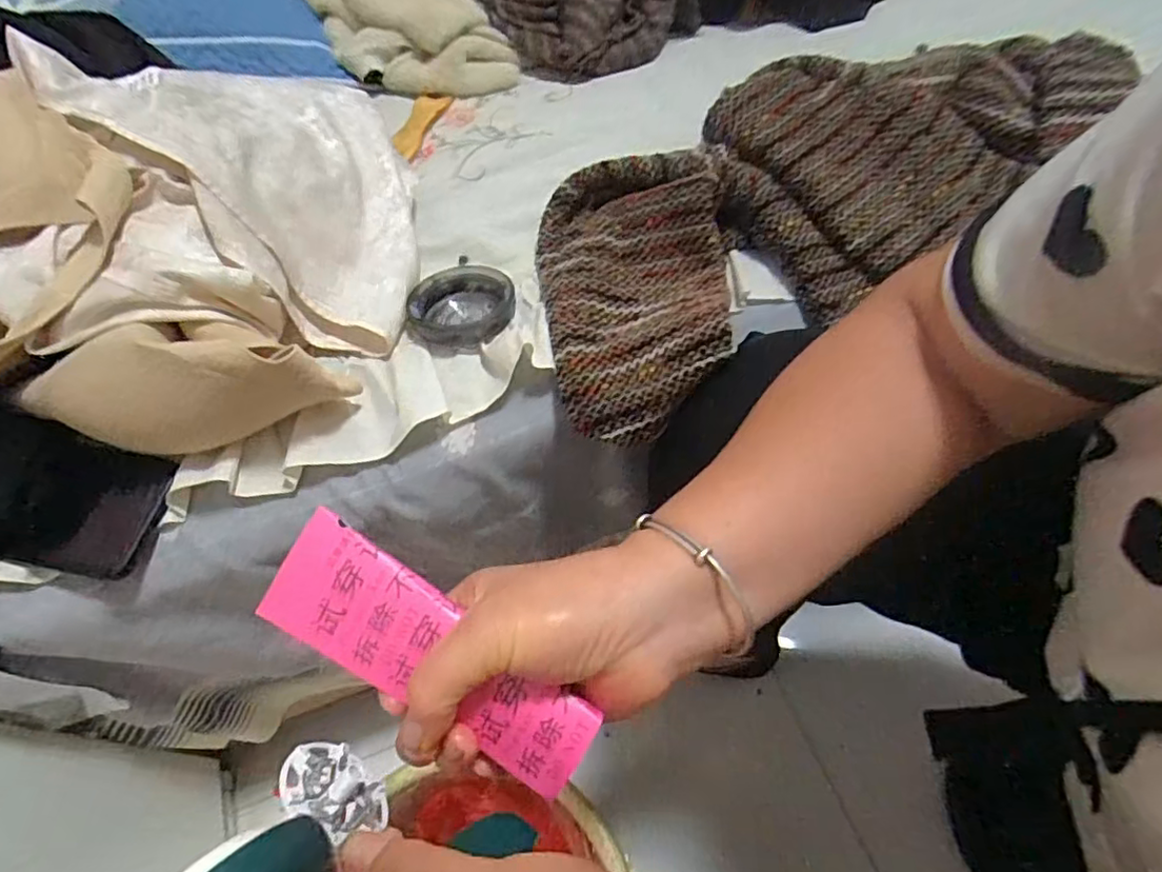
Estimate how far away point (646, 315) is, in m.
0.411
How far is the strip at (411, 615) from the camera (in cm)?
26.1
